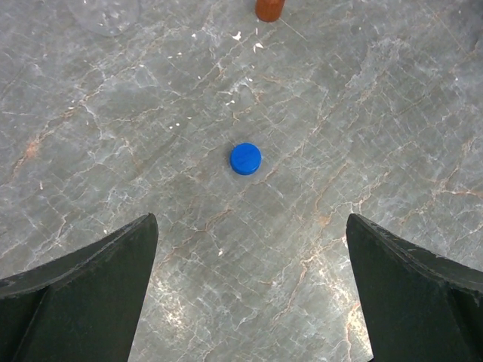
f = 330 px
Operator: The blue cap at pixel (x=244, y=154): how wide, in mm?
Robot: 30 mm
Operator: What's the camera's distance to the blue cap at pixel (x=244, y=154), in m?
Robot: 0.313 m
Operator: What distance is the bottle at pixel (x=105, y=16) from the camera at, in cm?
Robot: 33.0 cm
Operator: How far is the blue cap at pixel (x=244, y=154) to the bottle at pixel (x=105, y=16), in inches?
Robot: 8.0 in
